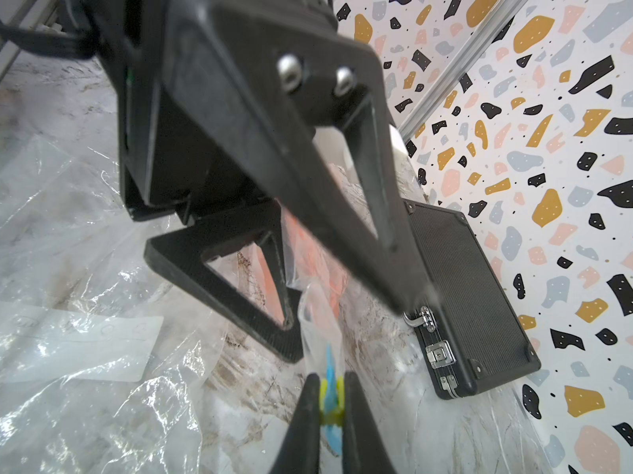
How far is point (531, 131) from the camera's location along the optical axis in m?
0.488

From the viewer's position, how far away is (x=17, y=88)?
0.323m

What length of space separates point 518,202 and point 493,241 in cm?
8.6

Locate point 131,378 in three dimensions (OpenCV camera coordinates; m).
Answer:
(-0.157, 0.112, 0.236)

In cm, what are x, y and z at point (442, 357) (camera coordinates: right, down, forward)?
(16.9, 15.1, 34.7)

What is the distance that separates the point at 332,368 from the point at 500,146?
62.2 centimetres

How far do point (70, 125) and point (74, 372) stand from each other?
0.869 feet

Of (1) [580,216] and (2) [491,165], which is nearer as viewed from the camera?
(1) [580,216]

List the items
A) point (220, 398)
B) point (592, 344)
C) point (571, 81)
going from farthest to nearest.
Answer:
point (571, 81) → point (592, 344) → point (220, 398)

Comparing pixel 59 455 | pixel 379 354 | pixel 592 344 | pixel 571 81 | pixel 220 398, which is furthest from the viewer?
pixel 571 81

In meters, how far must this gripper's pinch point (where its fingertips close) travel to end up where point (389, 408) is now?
0.285

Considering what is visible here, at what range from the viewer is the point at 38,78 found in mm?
341

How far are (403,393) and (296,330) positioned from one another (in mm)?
294

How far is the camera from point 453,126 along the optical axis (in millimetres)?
631

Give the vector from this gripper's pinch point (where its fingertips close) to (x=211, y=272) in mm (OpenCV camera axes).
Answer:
(-52, -36, 23)

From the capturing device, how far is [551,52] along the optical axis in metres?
0.465

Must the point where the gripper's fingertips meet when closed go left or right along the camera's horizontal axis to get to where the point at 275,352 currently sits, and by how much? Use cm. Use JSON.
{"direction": "left", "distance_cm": 2.4}

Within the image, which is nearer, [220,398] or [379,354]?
[220,398]

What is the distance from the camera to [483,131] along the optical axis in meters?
0.567

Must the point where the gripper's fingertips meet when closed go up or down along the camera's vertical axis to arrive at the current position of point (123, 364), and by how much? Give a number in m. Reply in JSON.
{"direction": "down", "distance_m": 0.052}

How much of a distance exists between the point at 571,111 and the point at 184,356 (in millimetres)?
670

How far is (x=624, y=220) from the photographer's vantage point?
37.2 cm

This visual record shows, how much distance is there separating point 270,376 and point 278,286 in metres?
0.186

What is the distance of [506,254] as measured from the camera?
1.671ft

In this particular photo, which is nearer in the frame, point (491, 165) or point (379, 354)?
point (379, 354)

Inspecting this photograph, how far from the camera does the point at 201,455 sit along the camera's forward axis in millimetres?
231

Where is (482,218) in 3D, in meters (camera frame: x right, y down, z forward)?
(0.362, -0.037, 0.558)
